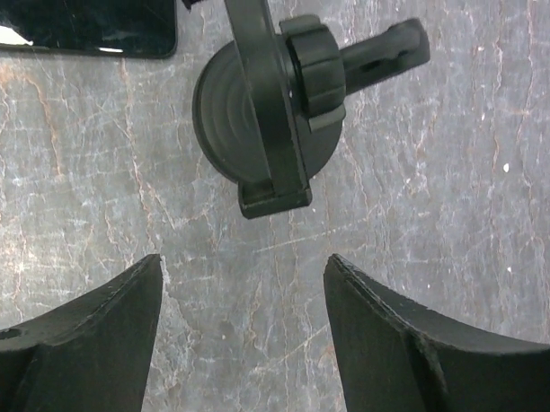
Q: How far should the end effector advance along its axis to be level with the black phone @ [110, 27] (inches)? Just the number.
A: 6.6
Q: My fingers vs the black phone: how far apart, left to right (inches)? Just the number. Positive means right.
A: -3.4
